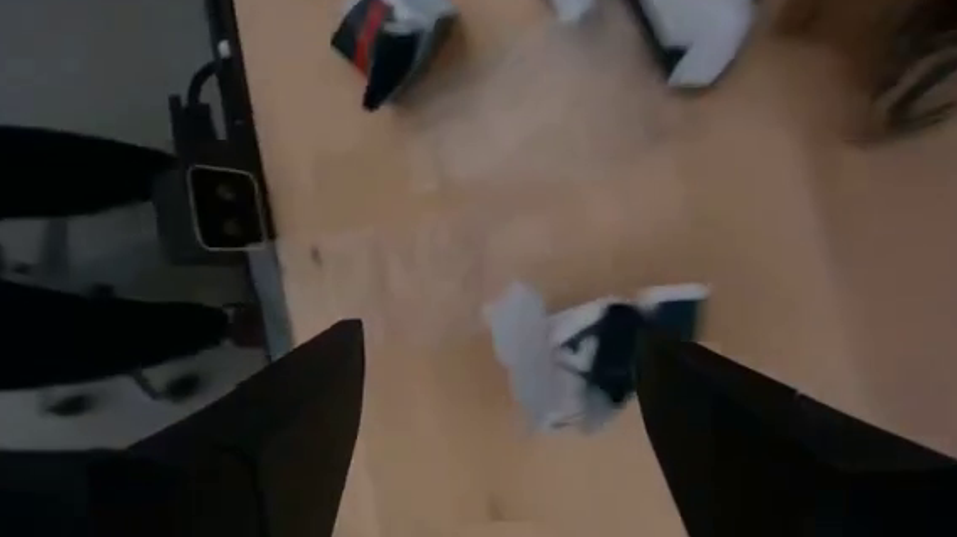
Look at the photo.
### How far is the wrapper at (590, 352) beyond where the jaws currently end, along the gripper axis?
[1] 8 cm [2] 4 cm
1

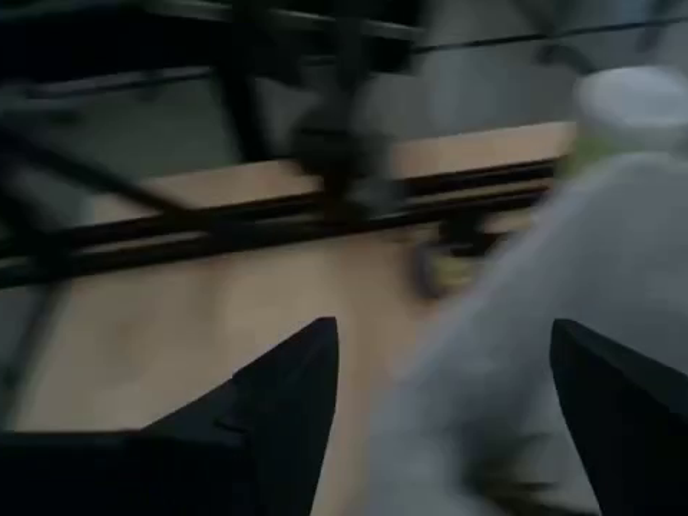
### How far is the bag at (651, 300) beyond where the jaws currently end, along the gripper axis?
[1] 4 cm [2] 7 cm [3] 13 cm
3

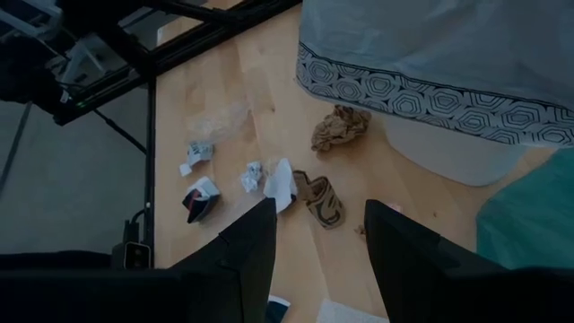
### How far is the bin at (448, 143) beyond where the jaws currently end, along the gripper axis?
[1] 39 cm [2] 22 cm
2

